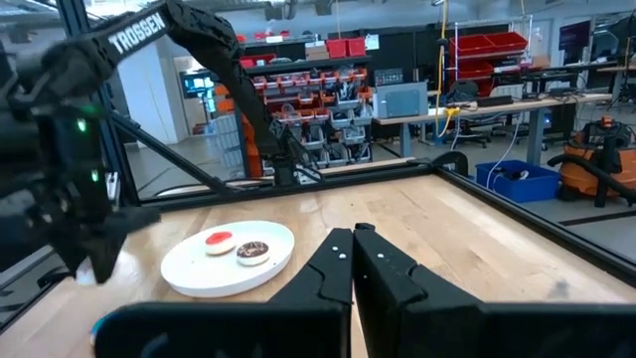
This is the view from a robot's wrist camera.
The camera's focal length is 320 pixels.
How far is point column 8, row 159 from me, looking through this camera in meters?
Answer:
0.31
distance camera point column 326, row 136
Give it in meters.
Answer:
2.16
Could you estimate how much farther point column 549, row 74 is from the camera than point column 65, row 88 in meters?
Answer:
2.57
